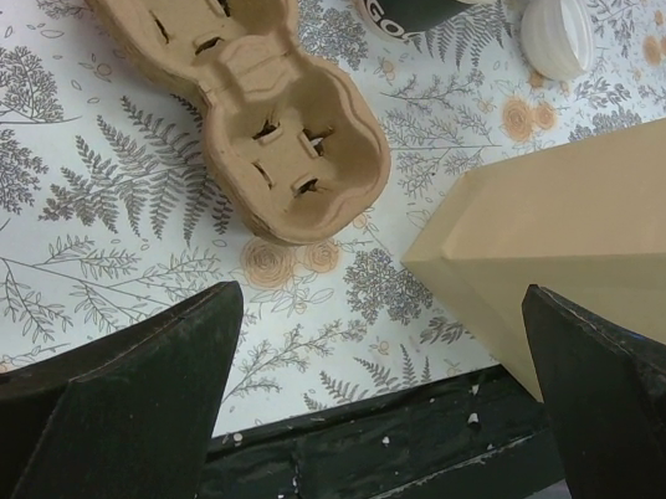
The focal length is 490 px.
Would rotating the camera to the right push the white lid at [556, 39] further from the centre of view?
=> no
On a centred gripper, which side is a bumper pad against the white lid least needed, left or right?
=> left
